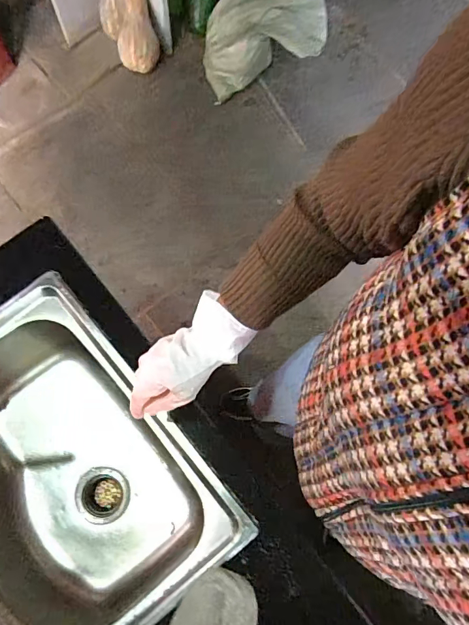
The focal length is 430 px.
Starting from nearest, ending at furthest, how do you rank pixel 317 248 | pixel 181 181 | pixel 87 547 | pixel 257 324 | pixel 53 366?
pixel 317 248 < pixel 257 324 < pixel 87 547 < pixel 53 366 < pixel 181 181

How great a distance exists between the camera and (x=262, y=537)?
0.64m

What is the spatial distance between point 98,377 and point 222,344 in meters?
0.48

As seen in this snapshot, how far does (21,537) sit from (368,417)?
0.76 meters

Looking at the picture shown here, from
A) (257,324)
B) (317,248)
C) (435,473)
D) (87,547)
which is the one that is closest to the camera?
(435,473)

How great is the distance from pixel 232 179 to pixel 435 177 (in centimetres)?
162.7

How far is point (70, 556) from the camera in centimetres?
77.0

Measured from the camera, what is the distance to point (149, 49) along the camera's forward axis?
6.055 feet

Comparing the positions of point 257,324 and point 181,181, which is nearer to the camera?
point 257,324

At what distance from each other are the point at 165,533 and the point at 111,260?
1038 mm

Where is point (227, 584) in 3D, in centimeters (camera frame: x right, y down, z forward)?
(-1.1, 40.5, 59.0)

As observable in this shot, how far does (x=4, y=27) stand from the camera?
1.78m

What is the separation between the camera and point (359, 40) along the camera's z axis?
1961 mm

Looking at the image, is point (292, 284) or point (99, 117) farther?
point (99, 117)

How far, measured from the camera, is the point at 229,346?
20.09 inches

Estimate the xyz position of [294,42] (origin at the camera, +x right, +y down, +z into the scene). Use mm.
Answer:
(225, -1032, 1842)

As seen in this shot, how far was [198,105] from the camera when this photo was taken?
1824 millimetres

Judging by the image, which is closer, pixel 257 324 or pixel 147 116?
pixel 257 324

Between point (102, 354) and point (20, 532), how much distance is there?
386 millimetres

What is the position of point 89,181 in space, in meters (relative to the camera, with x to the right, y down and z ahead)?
(-0.551, -0.479, 1.675)

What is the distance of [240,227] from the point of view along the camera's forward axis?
5.663 ft

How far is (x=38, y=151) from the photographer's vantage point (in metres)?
1.71

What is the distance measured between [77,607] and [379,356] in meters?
0.73
